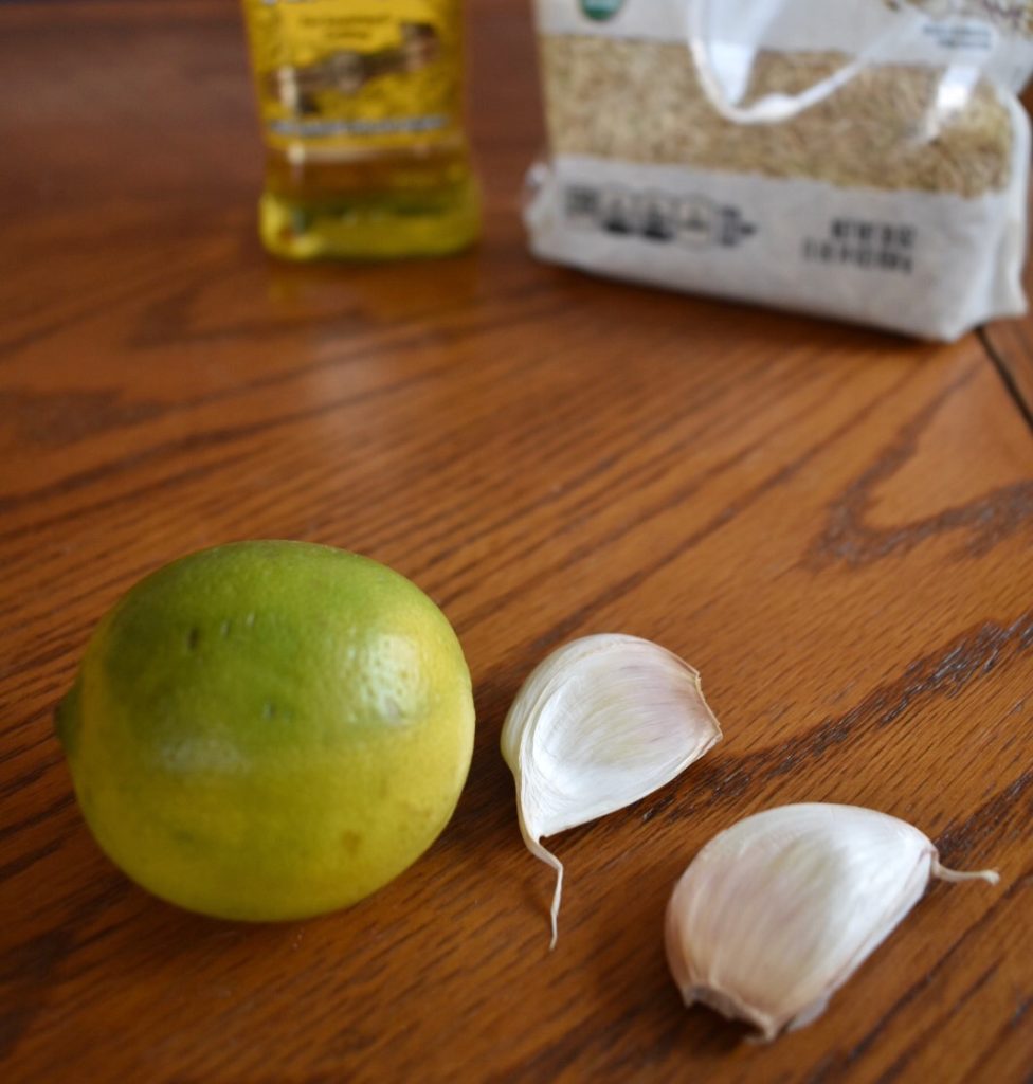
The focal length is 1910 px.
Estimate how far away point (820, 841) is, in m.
0.24
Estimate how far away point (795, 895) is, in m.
0.23
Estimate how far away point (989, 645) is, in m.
0.30
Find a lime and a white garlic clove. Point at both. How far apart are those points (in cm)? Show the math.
Lime: at (269, 729), depth ≈ 22.3 cm
White garlic clove: at (795, 907), depth ≈ 23.3 cm
Difference in the image plane ≈ 6.7 cm
Depth difference = 23.3 - 22.3 = 1.0 cm
Total distance = sqrt(difference in the image plane^2 + depth difference^2) = sqrt(6.7^2 + 1.0^2) = 6.8 cm
